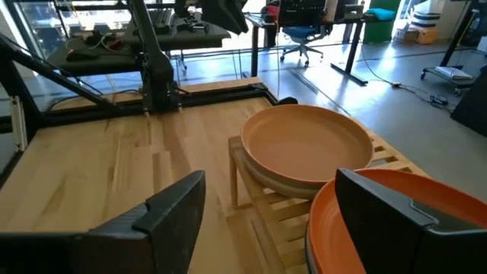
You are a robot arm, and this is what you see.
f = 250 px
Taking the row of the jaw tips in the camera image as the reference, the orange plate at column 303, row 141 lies above it.
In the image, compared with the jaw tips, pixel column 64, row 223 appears lower.
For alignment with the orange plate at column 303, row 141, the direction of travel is right.
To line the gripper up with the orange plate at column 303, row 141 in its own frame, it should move 7.4 centimeters right and 8.3 centimeters down.
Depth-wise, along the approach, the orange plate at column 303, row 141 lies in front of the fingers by 26.1 centimeters.
